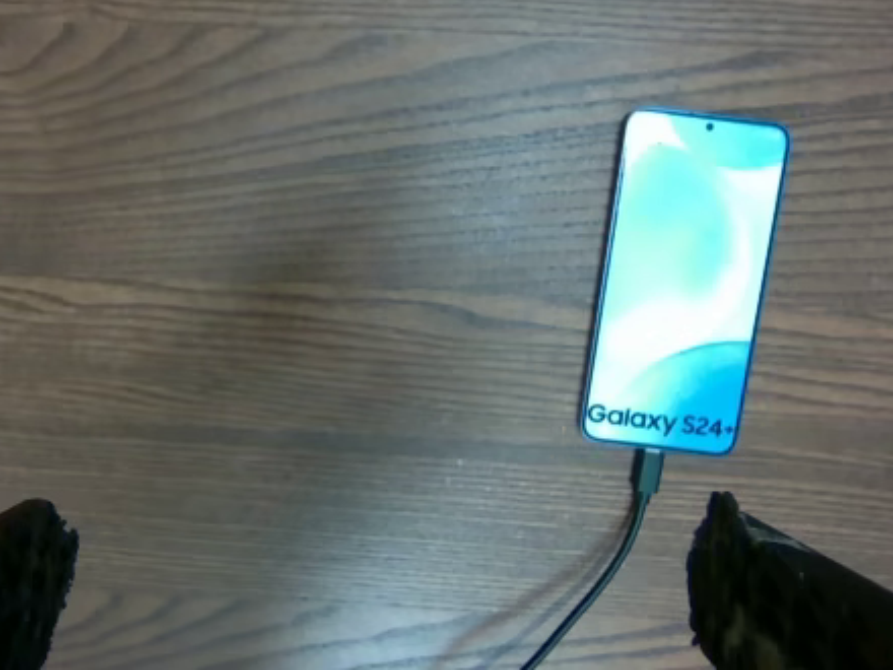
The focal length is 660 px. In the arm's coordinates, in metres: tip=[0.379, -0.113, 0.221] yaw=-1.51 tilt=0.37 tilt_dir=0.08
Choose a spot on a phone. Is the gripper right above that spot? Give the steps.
Phone: at (701, 161)
Going straight down, the gripper lands at: (389, 336)
Offset right in the image ≈ 0.142 m
Offset up in the image ≈ 0.085 m
Image right, in the arm's axes = (cos(yaw), sin(yaw)) = (cos(-1.51), sin(-1.51)) = (0.061, -0.998)
Image up, in the arm's axes = (-sin(yaw), cos(yaw)) = (0.998, 0.061)
Move = offset right × image right + offset up × image up = 0.142 × (0.061, -0.998) + 0.085 × (0.998, 0.061) = (0.093, -0.137) m
New position = tip + move = (0.379, -0.113) + (0.093, -0.137) = (0.472, -0.250) m
Distance to move = √(0.093² + (-0.137)²) = 0.166 m
Lined up (within 0.02 m)? 0.166 ≥ 0.02, so no
